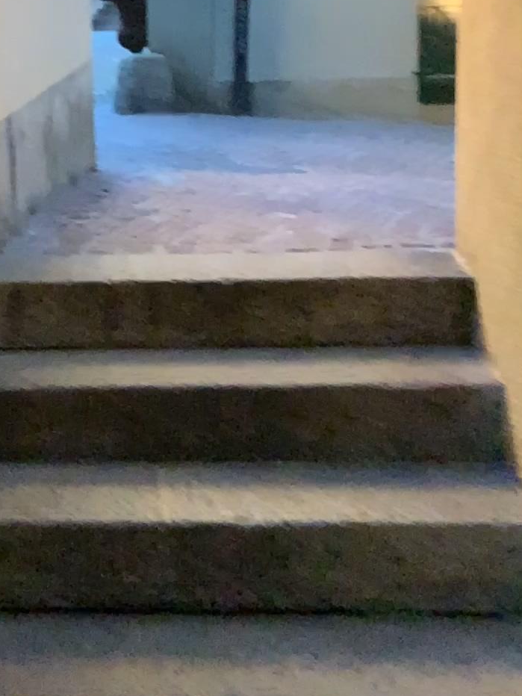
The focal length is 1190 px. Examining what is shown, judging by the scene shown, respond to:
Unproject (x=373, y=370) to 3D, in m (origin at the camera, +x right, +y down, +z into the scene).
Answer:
(0.25, 0.05, 2.68)

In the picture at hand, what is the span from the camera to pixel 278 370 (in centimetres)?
266

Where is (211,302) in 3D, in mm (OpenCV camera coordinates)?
(-120, -108, 2874)

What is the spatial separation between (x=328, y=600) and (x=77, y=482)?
0.55 m

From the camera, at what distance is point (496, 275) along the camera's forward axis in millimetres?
2706

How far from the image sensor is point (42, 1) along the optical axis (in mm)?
3520

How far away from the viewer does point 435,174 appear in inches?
179

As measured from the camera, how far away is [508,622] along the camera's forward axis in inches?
89.0

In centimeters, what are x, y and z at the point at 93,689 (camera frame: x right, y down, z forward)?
(-29, 58, 207)

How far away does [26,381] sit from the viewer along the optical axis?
8.54ft

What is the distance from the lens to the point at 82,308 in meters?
2.88

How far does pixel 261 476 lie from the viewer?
242 centimetres

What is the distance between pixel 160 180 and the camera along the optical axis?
4.24m
